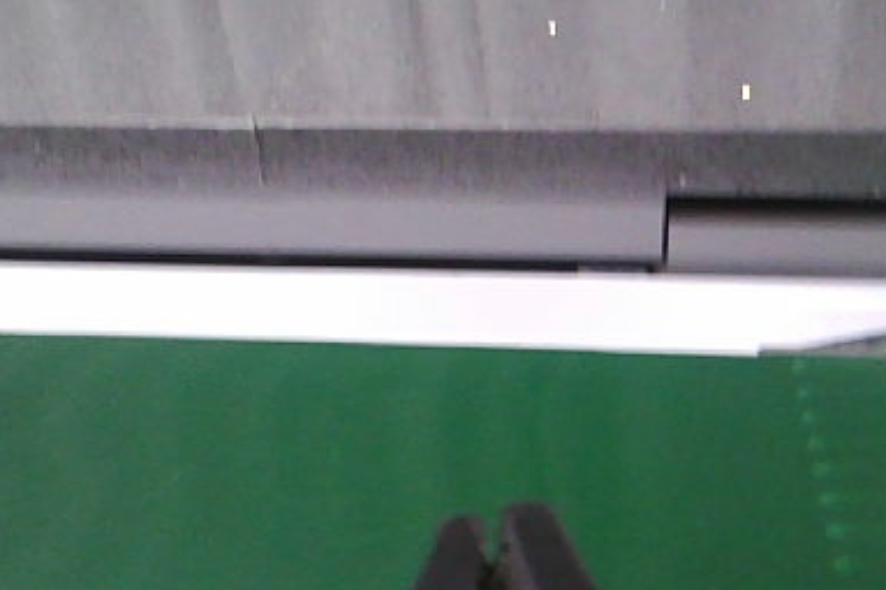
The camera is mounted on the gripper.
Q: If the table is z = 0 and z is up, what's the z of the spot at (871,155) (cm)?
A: 7.6
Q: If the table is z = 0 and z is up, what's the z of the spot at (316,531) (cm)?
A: 6.6
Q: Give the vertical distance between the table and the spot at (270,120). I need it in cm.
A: 9.2
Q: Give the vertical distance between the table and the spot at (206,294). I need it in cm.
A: 0.0
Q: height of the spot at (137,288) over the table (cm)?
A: 0.0
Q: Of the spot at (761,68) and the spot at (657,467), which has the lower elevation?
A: spot at (657,467)
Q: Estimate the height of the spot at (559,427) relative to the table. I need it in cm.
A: 6.7
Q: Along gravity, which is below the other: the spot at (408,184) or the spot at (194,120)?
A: spot at (408,184)
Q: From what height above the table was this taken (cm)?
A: 32.3
